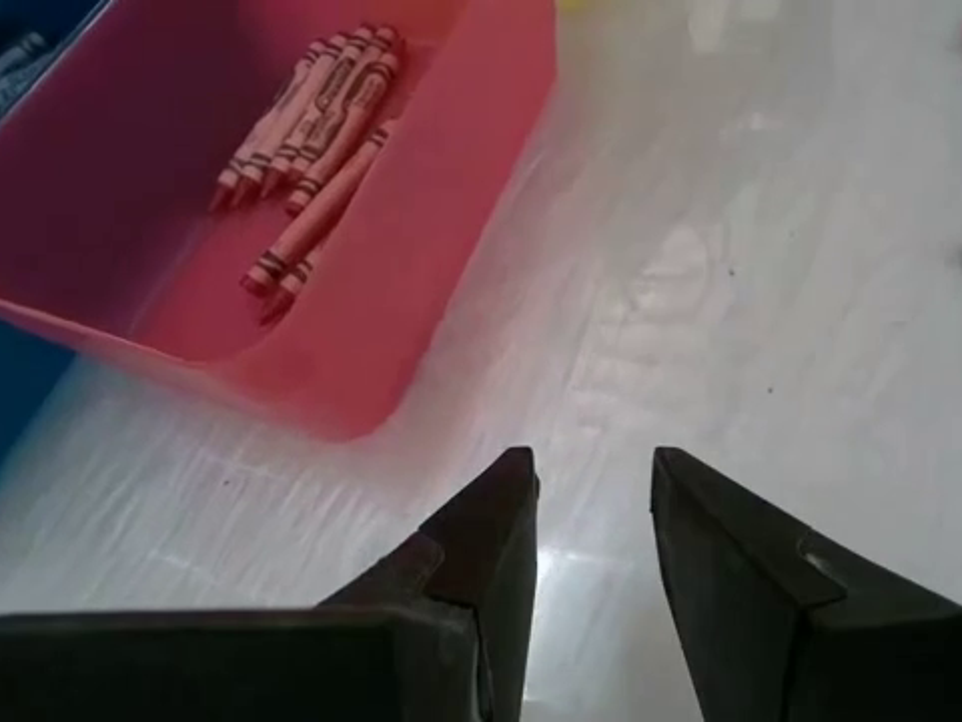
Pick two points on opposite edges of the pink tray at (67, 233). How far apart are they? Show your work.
Physical size ~ 13.4 cm
Edges: (49, 75), (477, 235)
Apparent size = sqrt((477 - 49)**2 + (235 - 75)**2) = 457 px
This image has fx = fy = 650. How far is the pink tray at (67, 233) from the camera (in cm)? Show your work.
Distance = focal length * physical size / apparent size = 650 * 13.4 / 457 = 19.1 cm
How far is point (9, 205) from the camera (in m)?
0.183
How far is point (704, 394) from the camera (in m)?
0.181
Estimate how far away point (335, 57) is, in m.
0.258
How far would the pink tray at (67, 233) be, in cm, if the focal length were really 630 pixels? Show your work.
Distance = focal length * physical size / apparent size = 630 * 13.4 / 457 = 18.5 cm
